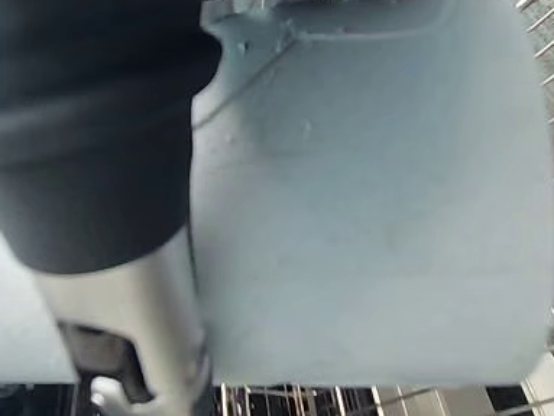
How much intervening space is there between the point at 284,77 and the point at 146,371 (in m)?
0.081

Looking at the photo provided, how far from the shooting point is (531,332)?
9.1cm

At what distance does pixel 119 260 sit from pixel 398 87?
0.238 feet

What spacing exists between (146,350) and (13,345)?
0.106 ft

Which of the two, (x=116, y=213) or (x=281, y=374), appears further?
(x=281, y=374)

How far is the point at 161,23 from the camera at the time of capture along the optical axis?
0.063m

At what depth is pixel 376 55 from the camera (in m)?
0.105

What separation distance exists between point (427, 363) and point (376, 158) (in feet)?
0.145

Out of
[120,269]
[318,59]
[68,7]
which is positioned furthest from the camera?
[318,59]

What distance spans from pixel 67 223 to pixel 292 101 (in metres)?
0.070

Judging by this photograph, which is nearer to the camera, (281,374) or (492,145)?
(492,145)

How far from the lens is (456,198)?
8.3 centimetres

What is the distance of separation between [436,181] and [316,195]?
22 millimetres

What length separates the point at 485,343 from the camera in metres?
0.090

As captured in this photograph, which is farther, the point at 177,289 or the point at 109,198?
the point at 177,289

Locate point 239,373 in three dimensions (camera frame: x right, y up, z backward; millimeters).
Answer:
(-10, -44, -119)

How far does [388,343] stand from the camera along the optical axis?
97 millimetres

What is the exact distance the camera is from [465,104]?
0.307 feet

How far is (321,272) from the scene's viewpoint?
0.090 meters

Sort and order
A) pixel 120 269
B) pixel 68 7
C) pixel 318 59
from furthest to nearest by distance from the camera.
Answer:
pixel 318 59
pixel 120 269
pixel 68 7

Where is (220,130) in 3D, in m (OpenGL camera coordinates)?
(-0.012, 0.016, -0.091)

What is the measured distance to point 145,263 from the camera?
7.7 centimetres

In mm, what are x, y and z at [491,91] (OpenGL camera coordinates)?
(43, 24, -94)
